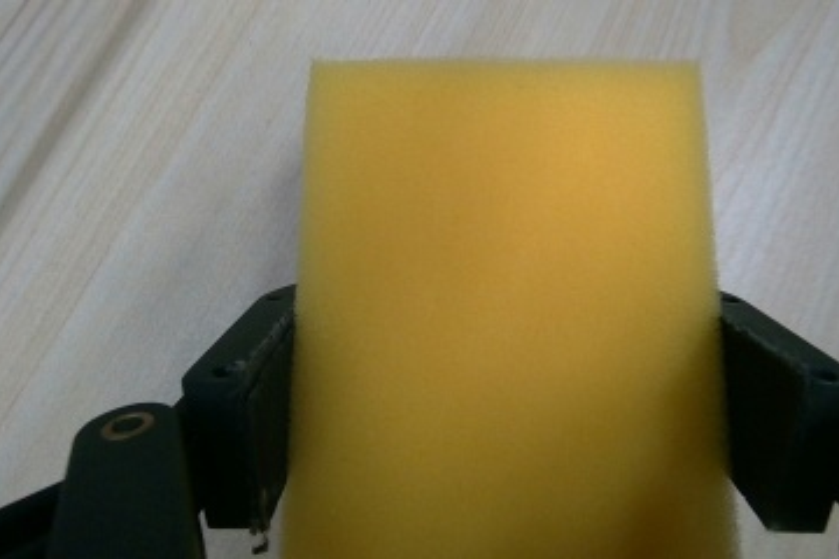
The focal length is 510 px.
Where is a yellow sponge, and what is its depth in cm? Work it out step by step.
Location: (509, 434)
Edges: (297, 309), (716, 309)
Span in the image = 716 - 297 = 419 px
Physical span ~ 6.7 cm
Distance from the camera = focal length * physical span / span in the image = 510 * 6.7 / 419 = 8.2 cm
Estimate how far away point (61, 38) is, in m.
0.13
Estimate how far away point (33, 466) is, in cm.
11.0
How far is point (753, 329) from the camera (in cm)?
7.6
